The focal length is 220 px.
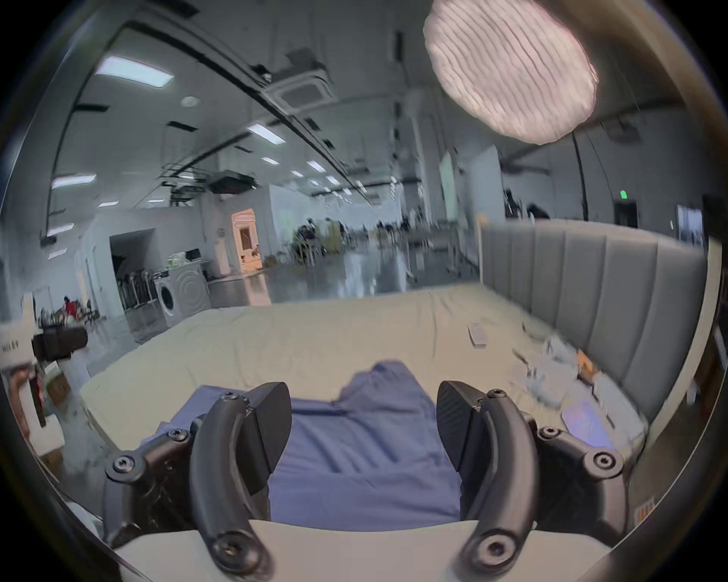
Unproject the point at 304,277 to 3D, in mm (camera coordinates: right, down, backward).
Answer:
(-1308, -298, -4604)

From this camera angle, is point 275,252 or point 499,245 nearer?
point 499,245

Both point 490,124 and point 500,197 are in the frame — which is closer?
point 490,124

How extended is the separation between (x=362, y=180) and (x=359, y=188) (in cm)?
37.4

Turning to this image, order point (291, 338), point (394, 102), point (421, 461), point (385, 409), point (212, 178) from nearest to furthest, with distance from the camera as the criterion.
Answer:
point (421, 461), point (385, 409), point (291, 338), point (394, 102), point (212, 178)

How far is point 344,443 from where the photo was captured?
32.9 centimetres

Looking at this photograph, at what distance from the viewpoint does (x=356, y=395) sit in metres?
0.47

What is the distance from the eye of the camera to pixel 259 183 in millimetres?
6535

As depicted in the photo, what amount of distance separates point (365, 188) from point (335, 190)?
42.37 inches

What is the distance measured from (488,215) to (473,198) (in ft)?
2.16

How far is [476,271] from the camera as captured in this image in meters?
3.27

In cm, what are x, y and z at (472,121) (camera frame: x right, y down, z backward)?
(350.8, -552.9, -495.8)

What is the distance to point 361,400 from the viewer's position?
445mm

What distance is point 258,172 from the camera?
20.480 feet

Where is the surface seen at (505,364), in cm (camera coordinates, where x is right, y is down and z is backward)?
(37.9, 19.7, -47.5)

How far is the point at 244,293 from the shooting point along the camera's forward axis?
398.9 centimetres

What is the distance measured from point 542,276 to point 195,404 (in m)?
1.15

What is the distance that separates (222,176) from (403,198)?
6023 mm

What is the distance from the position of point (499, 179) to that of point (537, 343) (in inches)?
97.44

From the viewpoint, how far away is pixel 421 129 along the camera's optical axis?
4.88 metres

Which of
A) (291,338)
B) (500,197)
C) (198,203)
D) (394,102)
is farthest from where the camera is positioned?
(198,203)

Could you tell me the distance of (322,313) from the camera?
1027mm
